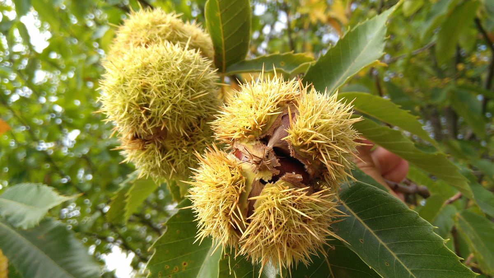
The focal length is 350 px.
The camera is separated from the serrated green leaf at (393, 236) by 6.7 in.
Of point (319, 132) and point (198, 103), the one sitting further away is point (198, 103).
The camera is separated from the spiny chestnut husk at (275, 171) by 6.0 in.
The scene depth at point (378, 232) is 6.8 in.
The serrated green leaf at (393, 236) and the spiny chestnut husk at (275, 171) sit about 2.7 in from each other.
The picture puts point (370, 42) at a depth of 8.1 in.
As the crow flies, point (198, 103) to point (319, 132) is 3.1 in.
